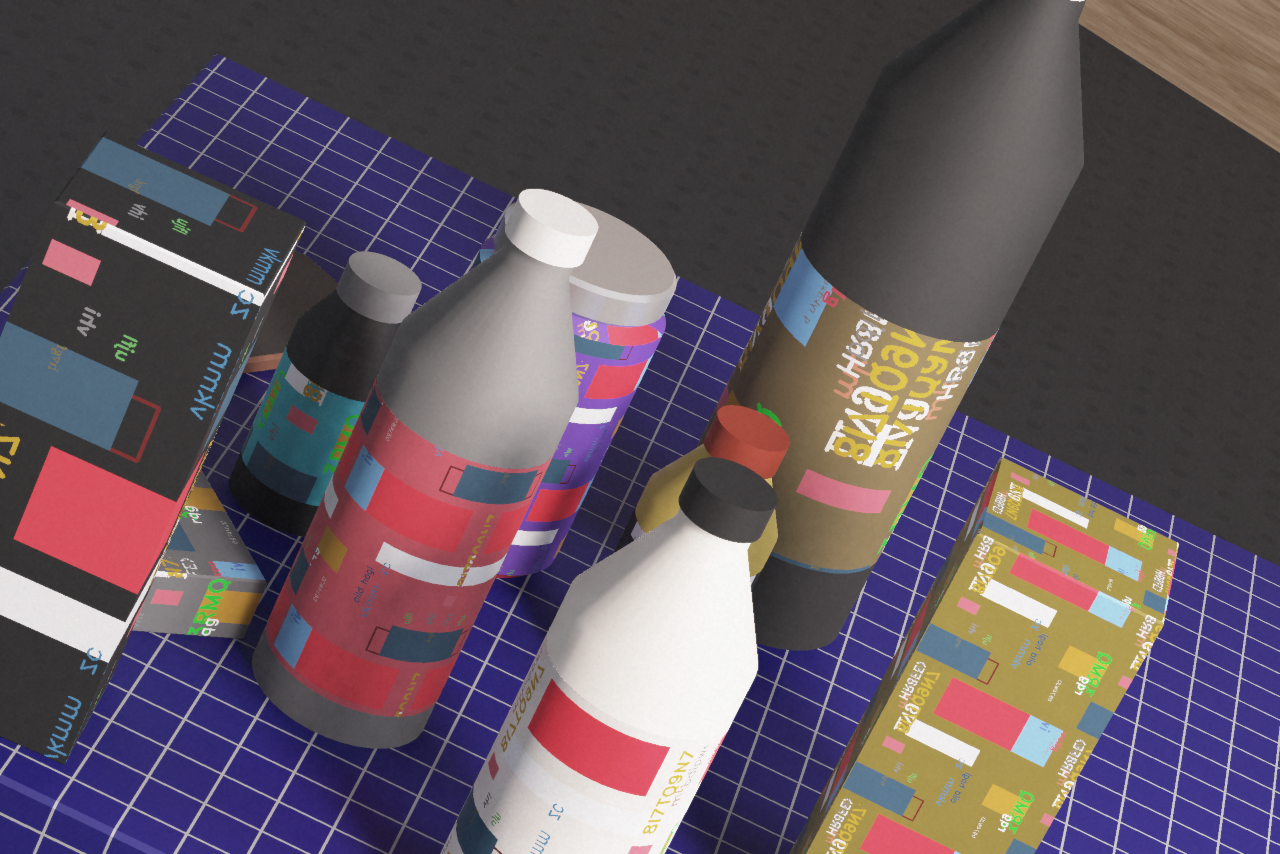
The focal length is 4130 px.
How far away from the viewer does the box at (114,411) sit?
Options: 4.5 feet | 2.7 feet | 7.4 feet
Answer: 4.5 feet
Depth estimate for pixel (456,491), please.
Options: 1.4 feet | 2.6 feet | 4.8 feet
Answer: 4.8 feet
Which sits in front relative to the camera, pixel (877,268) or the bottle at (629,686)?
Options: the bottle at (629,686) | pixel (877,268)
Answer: the bottle at (629,686)
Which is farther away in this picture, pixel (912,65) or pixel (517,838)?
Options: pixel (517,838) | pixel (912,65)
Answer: pixel (912,65)
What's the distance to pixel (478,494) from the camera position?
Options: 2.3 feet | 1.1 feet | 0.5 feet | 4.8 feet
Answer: 4.8 feet
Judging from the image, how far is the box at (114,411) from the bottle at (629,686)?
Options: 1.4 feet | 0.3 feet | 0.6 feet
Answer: 0.6 feet
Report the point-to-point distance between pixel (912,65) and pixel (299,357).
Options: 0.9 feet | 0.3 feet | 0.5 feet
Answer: 0.9 feet
